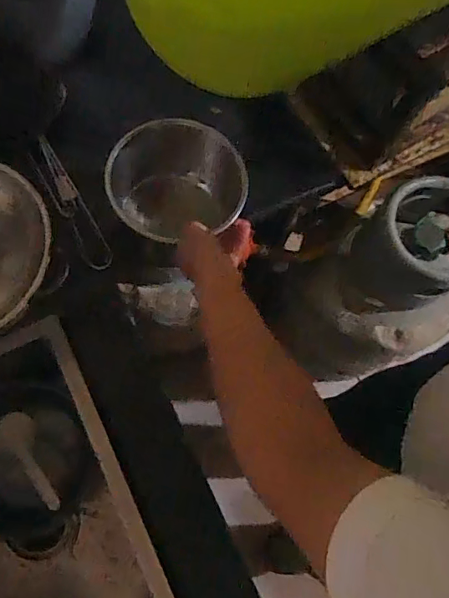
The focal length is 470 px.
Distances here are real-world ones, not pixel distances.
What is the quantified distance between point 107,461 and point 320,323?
51.8cm

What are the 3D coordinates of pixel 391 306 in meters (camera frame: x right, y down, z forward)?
(0.294, 0.014, 0.891)

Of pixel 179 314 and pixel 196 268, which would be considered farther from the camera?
pixel 179 314

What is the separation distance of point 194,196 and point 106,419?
34.7cm

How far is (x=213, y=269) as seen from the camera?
1.716ft

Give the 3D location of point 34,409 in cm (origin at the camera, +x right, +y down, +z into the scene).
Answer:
(-32.9, 18.9, 77.0)

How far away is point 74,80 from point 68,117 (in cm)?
5.8

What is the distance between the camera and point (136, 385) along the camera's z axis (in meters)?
0.66

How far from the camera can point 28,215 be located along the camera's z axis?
1.818 feet

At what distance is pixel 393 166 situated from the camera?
0.77 metres

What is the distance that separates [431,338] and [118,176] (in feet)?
2.09

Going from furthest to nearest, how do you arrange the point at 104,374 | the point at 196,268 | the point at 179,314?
the point at 179,314
the point at 104,374
the point at 196,268

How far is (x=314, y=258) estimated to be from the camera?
0.90m

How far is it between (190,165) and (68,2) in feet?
0.96

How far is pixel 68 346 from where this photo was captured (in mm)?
638

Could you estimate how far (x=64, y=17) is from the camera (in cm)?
68.2

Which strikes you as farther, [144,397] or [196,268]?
[144,397]

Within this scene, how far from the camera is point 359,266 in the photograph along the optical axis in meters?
0.90

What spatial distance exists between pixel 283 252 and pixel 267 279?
5.9 centimetres

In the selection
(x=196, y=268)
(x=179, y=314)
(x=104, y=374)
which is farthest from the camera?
(x=179, y=314)

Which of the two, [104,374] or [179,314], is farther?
[179,314]

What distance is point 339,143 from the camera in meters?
0.78

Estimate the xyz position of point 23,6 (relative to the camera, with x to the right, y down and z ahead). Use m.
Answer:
(-0.294, -0.422, 0.665)
